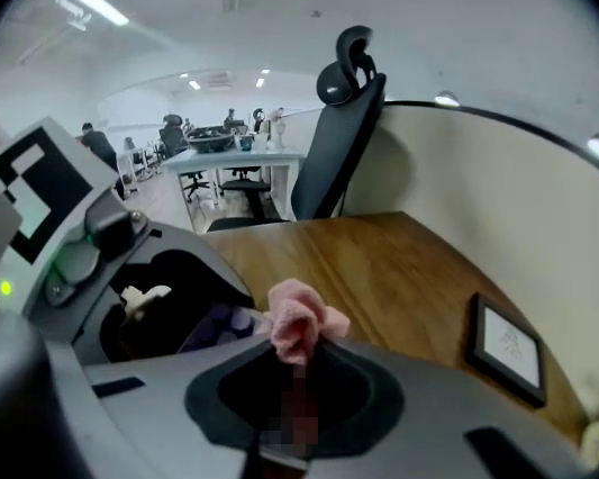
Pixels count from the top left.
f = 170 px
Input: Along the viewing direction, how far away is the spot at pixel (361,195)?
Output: 54.4 centimeters.
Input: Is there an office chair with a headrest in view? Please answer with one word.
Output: Yes
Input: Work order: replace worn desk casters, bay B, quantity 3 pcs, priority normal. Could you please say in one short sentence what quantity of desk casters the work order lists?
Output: The work order lists 3 pcs of desk casters.
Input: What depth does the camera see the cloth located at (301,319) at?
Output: 9.0 centimeters.
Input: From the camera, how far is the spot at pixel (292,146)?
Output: 114.5 centimeters.
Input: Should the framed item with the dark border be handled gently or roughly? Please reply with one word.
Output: Gently
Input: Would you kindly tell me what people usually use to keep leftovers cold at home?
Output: A refrigerator
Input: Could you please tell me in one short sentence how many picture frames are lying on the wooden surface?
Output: There is one picture frame on the wooden surface.
